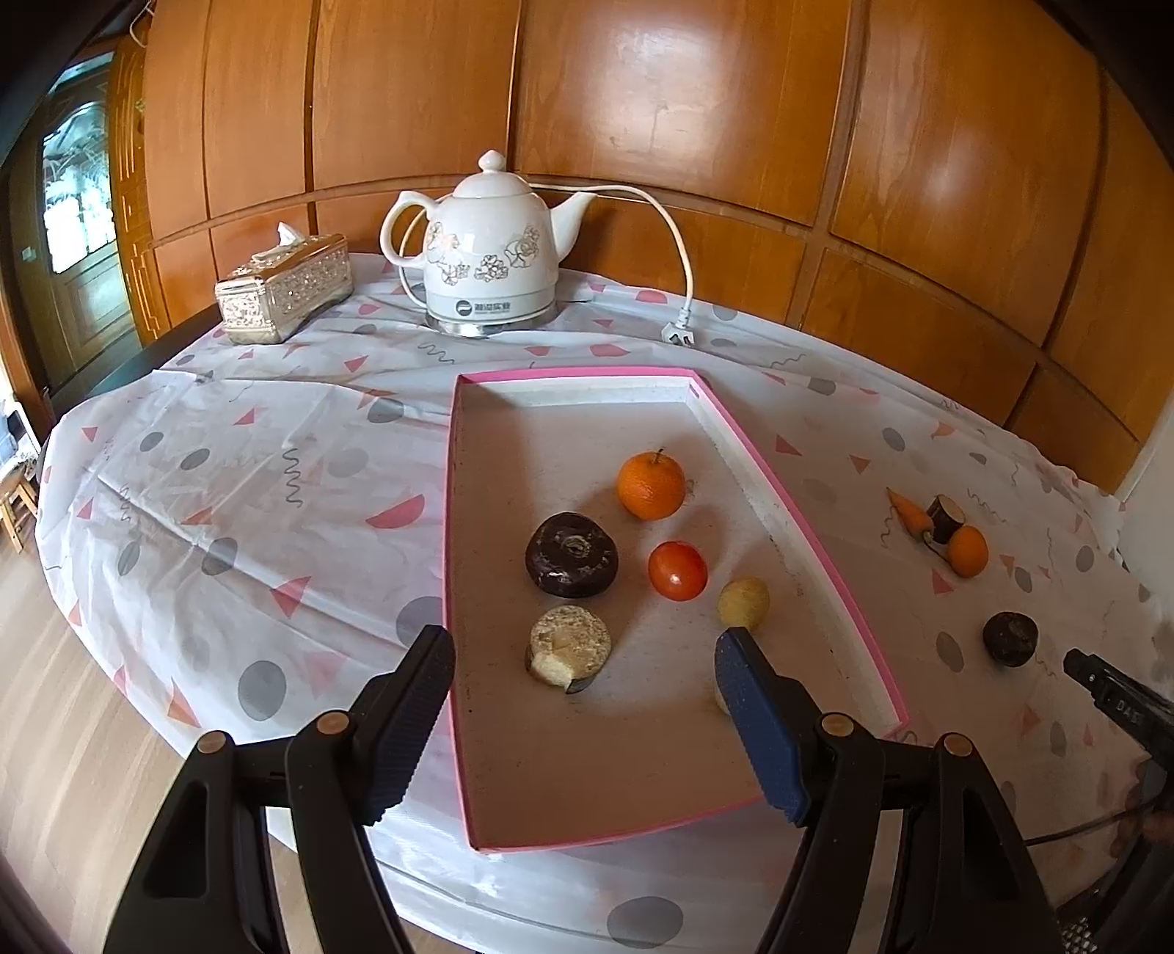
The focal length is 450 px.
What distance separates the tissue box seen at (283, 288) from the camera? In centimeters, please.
40.3 cm
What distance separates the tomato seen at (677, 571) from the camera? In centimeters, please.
21.0 cm
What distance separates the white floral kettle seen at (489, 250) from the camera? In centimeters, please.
37.6 cm
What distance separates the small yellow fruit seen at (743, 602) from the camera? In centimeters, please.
20.0 cm
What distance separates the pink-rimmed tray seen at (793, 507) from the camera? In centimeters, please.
23.9 cm
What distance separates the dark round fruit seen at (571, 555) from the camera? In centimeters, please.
21.0 cm
